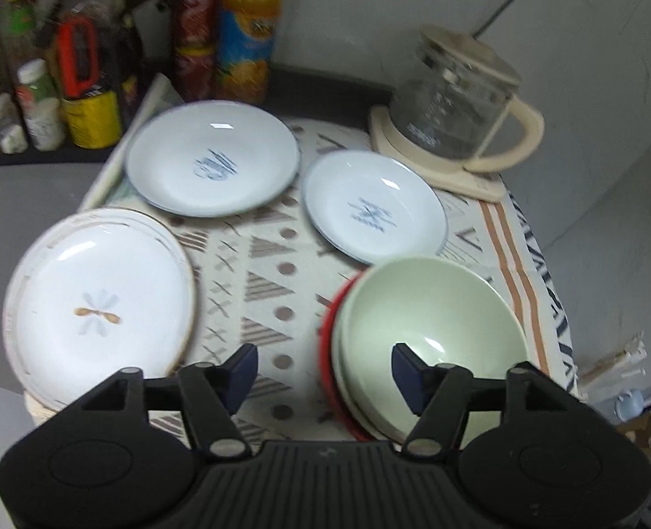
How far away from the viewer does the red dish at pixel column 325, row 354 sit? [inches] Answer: 8.2 in.
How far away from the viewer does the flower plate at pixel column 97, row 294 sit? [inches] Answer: 10.0 in.
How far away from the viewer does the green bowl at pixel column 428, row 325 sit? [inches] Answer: 10.7 in.
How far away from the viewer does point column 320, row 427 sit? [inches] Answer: 10.0 in.
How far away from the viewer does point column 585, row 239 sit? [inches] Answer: 31.7 in.
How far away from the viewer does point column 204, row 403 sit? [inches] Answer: 3.0 in.
